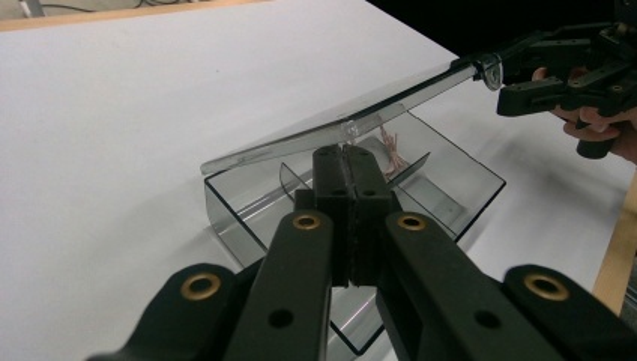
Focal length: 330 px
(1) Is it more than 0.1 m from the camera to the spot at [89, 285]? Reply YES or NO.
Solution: YES
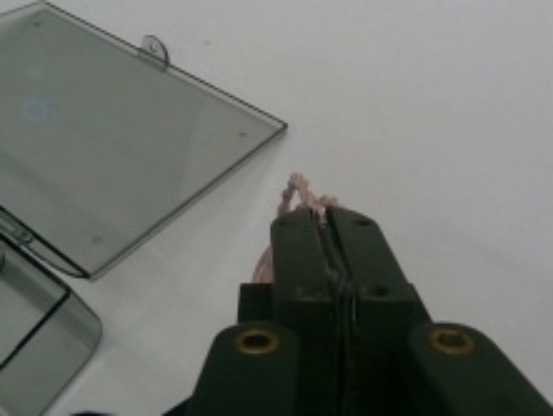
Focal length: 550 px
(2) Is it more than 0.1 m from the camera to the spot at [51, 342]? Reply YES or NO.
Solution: YES
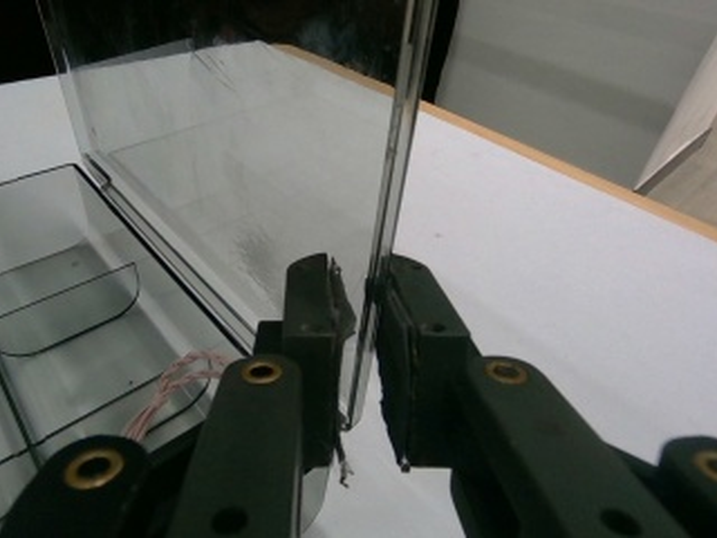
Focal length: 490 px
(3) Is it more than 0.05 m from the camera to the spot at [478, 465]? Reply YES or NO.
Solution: YES
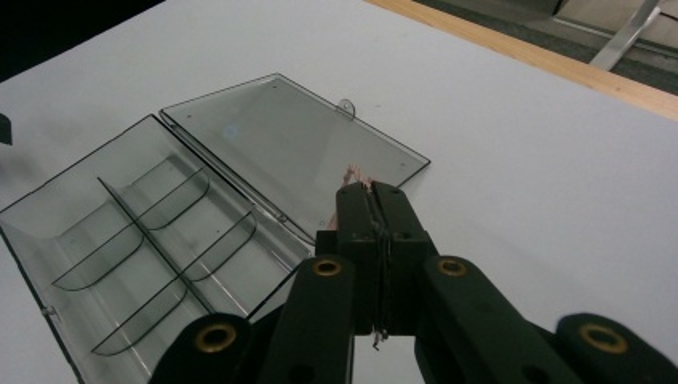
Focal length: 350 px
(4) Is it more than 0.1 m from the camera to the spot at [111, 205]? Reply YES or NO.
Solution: YES
